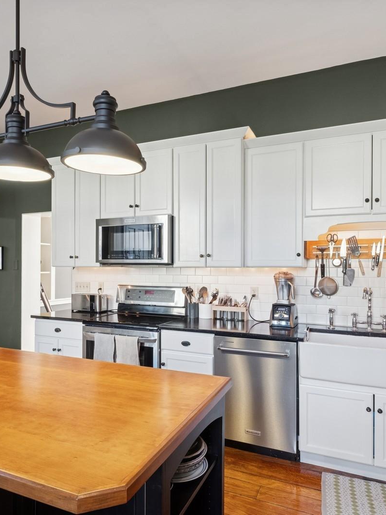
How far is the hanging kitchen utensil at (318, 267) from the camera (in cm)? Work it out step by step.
Edge pixels: (319, 253), (315, 298)
True size ≈ 35.9 cm
Size in pixels = sqrt((319 - 315)^2 + (298 - 253)^2) = 45 px
Focal length ≈ 360 px
Depth = focal length * true size / size in pixels = 360 * 35.9 / 45 = 287.2 cm
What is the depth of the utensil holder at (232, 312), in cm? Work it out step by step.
Edge pixels: (212, 312), (248, 315)
True size ≈ 32.0 cm
Size in pixels = sqrt((248 - 212)^2 + (315 - 312)^2) = 36 px
Depth = focal length * true size / size in pixels = 360 * 32.0 / 36 = 320.0 cm
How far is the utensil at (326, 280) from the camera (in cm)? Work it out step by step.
Edge pixels: (322, 252), (337, 291)
True size ≈ 33.9 cm
Size in pixels = sqrt((337 - 322)^2 + (291 - 252)^2) = 42 px
Depth = focal length * true size / size in pixels = 360 * 33.9 / 42 = 290.6 cm
